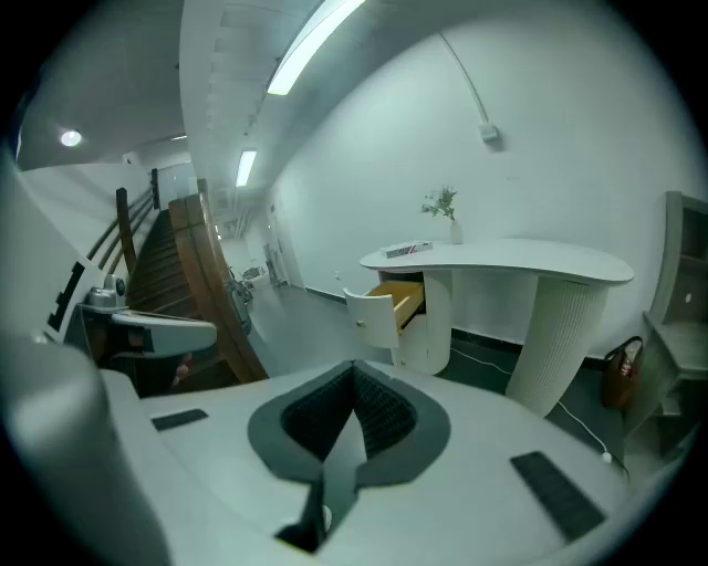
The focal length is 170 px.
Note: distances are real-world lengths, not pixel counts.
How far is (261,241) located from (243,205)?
1033 millimetres

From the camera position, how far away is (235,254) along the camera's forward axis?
3.59m

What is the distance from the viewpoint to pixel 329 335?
159.5cm

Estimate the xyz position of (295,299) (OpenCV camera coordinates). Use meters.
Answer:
(-1.010, 0.335, 2.822)

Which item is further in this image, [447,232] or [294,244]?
[294,244]

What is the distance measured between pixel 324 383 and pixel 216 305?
2.897 feet

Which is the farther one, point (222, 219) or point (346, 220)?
point (222, 219)

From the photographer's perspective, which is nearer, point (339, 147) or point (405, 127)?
point (405, 127)

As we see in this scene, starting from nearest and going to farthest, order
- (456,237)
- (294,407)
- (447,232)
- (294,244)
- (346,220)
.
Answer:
(294,407)
(456,237)
(447,232)
(346,220)
(294,244)

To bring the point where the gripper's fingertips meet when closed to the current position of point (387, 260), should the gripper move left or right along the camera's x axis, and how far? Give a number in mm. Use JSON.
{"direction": "right", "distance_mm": 168}

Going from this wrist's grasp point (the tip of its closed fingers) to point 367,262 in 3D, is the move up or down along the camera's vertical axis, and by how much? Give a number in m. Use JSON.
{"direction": "up", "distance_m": 0.138}

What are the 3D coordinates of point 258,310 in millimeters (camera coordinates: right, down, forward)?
(-1649, 523, 2639)

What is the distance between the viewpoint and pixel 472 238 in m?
0.86

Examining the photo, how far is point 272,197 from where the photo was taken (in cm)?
296.9

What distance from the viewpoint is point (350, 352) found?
131.2 centimetres

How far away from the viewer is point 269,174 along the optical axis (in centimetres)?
275.5

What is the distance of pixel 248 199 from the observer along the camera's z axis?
11.003 feet

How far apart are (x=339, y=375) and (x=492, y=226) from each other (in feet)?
3.55

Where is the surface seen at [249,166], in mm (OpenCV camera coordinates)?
(-1529, -1670, 1936)

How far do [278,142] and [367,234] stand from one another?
2.19m

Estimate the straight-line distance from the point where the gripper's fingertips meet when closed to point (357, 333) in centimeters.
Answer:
59.7

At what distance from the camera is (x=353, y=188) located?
1.42m

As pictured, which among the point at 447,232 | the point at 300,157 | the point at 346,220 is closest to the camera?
the point at 447,232

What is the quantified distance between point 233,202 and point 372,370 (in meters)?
4.54

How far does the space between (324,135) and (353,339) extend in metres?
2.10

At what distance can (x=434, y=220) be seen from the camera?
100.3 centimetres

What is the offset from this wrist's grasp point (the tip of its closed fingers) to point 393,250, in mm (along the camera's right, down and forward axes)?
(201, -198, 691)
